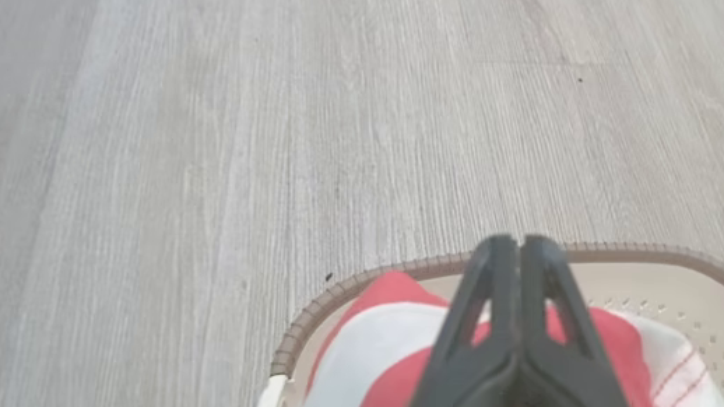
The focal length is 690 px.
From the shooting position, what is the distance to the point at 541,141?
2.153 ft

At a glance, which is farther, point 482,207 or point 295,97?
point 295,97

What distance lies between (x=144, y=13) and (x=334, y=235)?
0.331m

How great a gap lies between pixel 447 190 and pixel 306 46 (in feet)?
0.741

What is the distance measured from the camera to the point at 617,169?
0.635 meters

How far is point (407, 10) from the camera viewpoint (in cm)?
76.5

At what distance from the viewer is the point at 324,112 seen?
2.216ft

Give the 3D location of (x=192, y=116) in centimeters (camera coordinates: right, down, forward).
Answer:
(-15.0, -8.0, 67.3)

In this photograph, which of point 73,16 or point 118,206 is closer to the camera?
point 118,206

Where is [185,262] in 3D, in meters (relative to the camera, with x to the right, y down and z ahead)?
(-0.134, 0.045, 0.585)

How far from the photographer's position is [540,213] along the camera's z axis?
0.607m

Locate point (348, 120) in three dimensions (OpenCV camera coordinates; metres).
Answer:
(-0.012, -0.079, 0.669)

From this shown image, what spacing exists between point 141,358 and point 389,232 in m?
0.203

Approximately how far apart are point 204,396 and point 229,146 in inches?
8.94

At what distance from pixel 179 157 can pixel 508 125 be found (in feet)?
0.980

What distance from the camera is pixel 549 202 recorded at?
0.613 meters

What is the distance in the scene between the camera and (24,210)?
61.6cm

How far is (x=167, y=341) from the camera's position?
0.549 meters

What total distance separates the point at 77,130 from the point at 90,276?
150mm

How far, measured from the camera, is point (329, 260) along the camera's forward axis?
58.3 cm
